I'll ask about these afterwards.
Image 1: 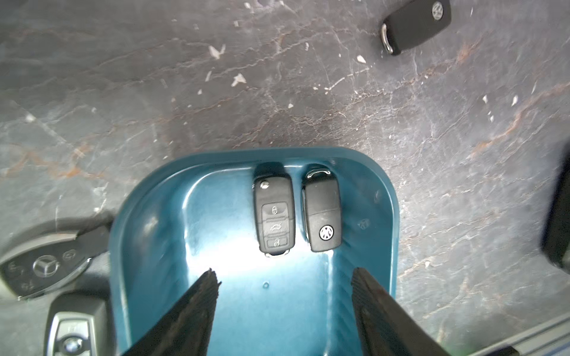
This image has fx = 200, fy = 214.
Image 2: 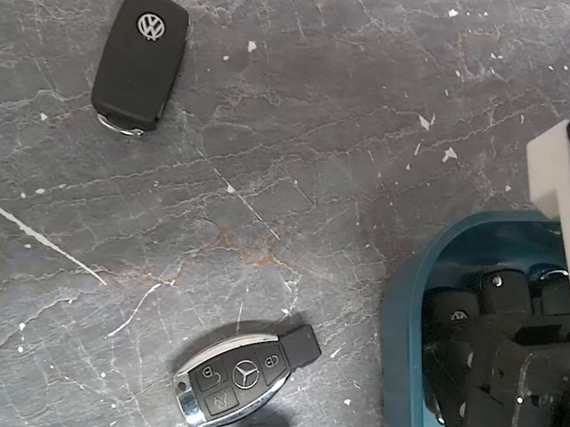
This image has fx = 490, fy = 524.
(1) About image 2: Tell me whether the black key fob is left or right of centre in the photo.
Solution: left
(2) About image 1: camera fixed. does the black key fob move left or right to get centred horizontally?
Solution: left
